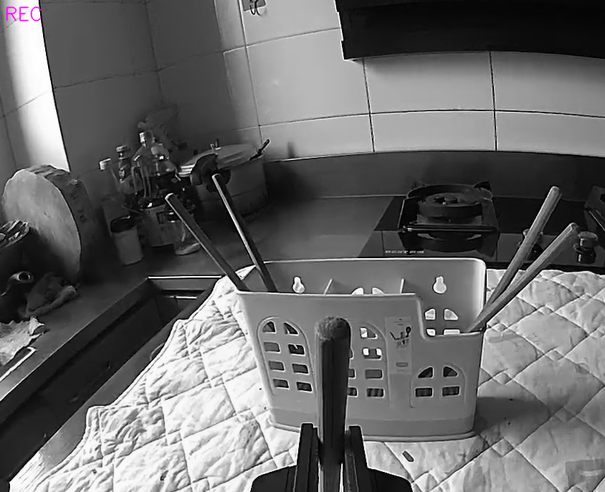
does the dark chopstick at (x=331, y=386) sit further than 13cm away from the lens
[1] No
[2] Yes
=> [1]
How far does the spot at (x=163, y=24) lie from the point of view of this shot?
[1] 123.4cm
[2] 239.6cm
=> [1]
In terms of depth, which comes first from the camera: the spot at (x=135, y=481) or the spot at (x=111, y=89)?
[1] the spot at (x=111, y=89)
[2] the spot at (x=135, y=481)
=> [2]
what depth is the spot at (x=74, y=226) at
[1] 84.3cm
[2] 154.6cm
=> [1]
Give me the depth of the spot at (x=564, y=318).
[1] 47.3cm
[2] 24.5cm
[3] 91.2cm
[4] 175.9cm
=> [1]
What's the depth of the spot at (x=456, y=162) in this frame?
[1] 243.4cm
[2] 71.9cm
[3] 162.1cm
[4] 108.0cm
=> [4]
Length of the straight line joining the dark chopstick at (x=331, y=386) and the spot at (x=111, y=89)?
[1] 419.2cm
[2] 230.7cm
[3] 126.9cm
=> [3]
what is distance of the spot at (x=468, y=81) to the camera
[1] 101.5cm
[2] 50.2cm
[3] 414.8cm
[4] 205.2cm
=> [1]
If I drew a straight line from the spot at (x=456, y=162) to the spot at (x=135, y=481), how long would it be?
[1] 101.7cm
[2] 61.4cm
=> [1]
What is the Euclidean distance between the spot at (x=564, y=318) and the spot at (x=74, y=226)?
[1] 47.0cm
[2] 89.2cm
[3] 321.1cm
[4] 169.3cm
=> [2]
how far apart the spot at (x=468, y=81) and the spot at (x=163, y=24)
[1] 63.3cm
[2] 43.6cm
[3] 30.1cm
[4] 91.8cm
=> [4]
